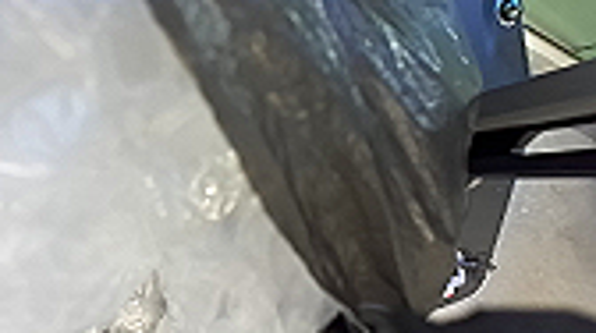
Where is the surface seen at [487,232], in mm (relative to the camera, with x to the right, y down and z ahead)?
(316, 109, 536)

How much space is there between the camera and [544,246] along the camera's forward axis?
1064 mm

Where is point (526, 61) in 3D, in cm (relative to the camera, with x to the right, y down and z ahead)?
(42.2, -19.4, 59.3)

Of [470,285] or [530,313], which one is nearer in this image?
[530,313]

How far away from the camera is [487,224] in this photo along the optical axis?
1.760 ft

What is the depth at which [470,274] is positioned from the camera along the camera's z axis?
51.9 centimetres

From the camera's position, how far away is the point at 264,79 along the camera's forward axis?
103mm

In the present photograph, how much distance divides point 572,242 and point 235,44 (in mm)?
1412

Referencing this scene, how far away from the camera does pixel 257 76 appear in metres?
0.102

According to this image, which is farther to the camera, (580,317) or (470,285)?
(470,285)

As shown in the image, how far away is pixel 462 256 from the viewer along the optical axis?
0.517 m

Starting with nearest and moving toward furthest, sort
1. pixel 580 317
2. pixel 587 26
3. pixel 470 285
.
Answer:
pixel 580 317
pixel 470 285
pixel 587 26

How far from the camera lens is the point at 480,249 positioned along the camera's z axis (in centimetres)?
53.0

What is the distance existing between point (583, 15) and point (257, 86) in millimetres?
1225

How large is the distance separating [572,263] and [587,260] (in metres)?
0.068

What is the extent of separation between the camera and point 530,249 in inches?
41.31

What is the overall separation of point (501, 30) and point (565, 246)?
90.3 centimetres

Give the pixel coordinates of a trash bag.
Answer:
(97,161)
